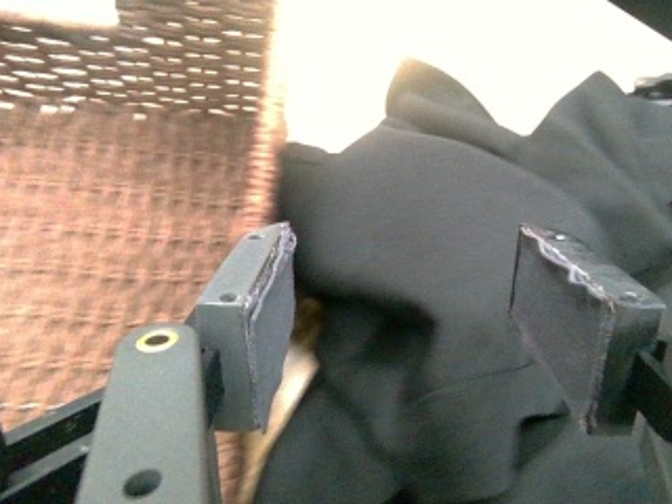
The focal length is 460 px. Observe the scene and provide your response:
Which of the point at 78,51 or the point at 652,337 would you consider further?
the point at 78,51

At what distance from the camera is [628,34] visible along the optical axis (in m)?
0.42

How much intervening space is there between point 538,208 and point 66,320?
259 mm

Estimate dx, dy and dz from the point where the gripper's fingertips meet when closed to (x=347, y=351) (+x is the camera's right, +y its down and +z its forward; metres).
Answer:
(-0.010, 0.049, 0.121)

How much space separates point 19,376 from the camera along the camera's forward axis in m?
0.23

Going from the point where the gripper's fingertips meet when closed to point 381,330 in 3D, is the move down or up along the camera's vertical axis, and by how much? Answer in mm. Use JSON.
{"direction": "down", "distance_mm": 37}

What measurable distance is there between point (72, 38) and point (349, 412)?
0.798 feet

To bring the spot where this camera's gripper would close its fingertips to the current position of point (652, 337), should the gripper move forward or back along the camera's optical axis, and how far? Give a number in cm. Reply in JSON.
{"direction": "back", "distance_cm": 4.1}

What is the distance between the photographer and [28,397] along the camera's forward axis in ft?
0.75

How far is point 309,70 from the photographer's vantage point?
13.88 inches

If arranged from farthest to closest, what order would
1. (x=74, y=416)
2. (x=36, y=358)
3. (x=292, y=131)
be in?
(x=292, y=131)
(x=36, y=358)
(x=74, y=416)

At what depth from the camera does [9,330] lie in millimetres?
238

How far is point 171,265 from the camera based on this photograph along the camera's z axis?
260 mm

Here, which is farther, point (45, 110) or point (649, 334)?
point (45, 110)

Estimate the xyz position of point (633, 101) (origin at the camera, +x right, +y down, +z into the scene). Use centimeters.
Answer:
(19.0, -9.6, 28.0)

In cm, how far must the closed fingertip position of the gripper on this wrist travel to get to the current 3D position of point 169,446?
7.1

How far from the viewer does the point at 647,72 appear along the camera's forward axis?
39.8cm

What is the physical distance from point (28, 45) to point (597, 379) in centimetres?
30.5

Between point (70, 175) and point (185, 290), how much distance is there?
0.10 meters

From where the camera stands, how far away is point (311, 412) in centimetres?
23.1

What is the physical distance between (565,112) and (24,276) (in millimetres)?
336

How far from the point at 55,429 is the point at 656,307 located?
9.2cm

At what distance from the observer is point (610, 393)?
0.244 feet

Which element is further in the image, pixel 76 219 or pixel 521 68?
pixel 521 68

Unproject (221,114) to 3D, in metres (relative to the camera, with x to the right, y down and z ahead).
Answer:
(-0.075, -0.091, 0.305)

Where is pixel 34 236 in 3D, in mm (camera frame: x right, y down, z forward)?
(-167, -9, 260)

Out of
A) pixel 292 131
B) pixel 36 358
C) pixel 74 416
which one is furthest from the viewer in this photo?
pixel 292 131
